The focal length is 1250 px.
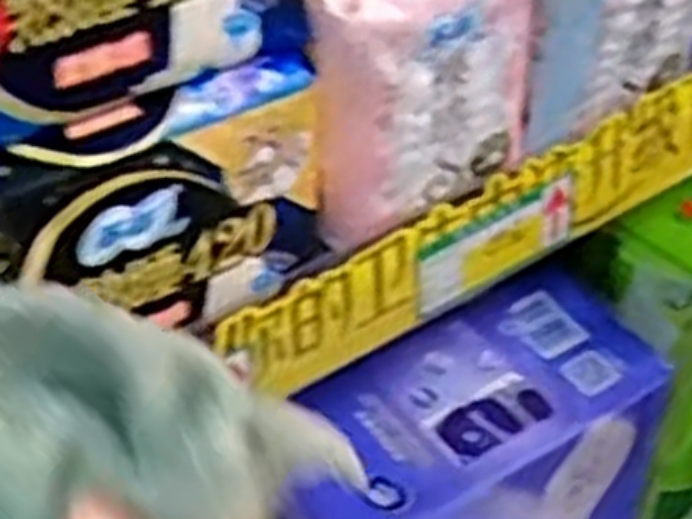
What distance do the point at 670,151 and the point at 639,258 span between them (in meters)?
0.076

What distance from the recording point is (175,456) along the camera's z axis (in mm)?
211

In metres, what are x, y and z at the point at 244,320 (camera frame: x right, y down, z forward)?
(-0.036, 0.022, 0.450)

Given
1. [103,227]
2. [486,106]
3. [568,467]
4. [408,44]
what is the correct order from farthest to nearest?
[568,467], [486,106], [408,44], [103,227]

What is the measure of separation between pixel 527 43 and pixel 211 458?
0.314 metres

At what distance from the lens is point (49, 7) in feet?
1.199

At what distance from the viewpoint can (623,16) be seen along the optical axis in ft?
1.654

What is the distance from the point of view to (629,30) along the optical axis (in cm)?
51.3

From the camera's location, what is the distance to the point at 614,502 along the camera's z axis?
26.98 inches

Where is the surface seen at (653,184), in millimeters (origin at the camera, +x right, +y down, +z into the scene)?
(146, -35, 590)

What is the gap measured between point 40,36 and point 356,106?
0.416ft

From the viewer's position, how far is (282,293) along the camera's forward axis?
466 millimetres

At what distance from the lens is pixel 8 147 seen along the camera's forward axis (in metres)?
0.389

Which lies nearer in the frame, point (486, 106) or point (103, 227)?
point (103, 227)

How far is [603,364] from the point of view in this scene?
24.54 inches

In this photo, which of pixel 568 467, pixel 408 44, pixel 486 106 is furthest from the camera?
pixel 568 467

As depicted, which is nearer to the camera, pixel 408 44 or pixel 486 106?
pixel 408 44

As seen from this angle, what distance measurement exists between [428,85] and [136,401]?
27.0cm

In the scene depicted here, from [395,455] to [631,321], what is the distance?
15.0 centimetres

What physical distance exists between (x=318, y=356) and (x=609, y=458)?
0.221m

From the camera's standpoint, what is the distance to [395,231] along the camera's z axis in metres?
0.486

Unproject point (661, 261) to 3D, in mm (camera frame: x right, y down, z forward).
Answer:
(162, 1, 636)
